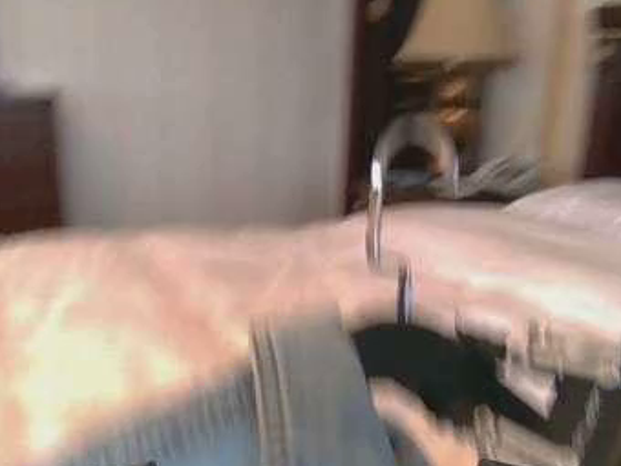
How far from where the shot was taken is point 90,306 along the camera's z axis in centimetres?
112.2

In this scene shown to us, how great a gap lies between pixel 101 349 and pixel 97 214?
9.055 ft

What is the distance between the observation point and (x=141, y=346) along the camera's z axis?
95.2 centimetres

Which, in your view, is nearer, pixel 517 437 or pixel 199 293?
pixel 517 437

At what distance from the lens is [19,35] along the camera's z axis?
327.2cm

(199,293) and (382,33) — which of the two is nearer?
(199,293)

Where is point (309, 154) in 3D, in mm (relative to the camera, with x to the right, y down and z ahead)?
(-7, -424, 4034)

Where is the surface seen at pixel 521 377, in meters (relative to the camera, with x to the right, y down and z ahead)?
(0.110, 0.075, 0.373)

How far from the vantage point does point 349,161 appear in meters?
4.02

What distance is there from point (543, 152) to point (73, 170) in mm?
2143

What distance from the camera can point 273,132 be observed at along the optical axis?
154.15 inches

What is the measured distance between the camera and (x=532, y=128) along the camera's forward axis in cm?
274.9

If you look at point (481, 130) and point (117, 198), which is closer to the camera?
point (481, 130)

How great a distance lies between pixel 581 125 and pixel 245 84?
1825 millimetres

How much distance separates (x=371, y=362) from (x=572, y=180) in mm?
2402

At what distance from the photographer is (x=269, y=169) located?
12.944 ft

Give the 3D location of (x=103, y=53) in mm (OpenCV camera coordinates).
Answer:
(-976, -837, 3454)

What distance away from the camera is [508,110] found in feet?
9.38

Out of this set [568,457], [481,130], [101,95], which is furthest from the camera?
[101,95]

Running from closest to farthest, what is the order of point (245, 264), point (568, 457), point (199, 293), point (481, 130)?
point (568, 457), point (199, 293), point (245, 264), point (481, 130)

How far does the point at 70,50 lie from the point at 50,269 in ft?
7.68

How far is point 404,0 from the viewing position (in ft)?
12.63

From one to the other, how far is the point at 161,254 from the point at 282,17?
2608 millimetres
